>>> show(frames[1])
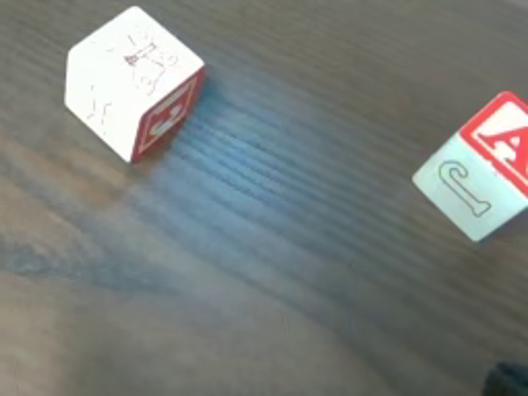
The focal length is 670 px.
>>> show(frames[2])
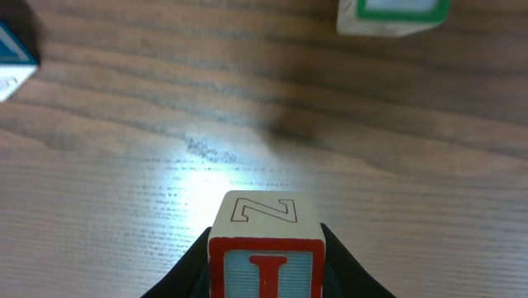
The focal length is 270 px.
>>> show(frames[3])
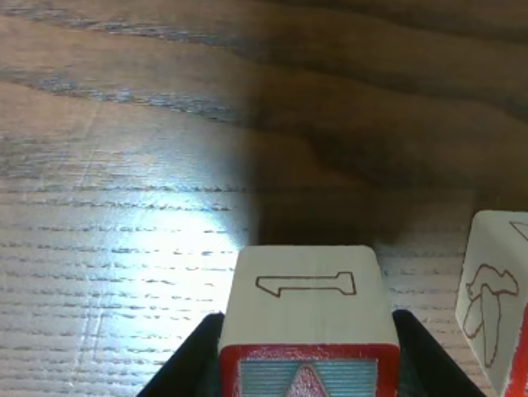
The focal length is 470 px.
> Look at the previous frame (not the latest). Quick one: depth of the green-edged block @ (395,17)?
approx. 3.5 inches
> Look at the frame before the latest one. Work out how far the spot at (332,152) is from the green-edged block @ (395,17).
approx. 2.6 inches
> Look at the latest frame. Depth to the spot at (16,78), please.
approx. 4.2 inches
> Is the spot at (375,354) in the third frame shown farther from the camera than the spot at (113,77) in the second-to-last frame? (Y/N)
N
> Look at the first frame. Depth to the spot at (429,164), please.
approx. 9.1 inches
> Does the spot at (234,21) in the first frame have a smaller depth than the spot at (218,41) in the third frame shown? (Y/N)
N
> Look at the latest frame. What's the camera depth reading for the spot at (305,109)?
approx. 4.0 inches
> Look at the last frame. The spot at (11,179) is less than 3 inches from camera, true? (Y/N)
N
